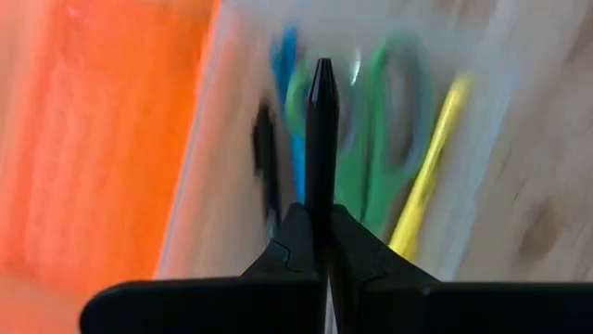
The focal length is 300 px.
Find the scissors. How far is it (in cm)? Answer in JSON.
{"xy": [372, 181], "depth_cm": 16.2}
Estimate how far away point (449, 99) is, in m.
0.163
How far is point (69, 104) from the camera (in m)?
0.186
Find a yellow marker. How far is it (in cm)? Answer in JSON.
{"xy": [402, 244], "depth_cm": 16.6}
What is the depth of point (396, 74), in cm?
16.6
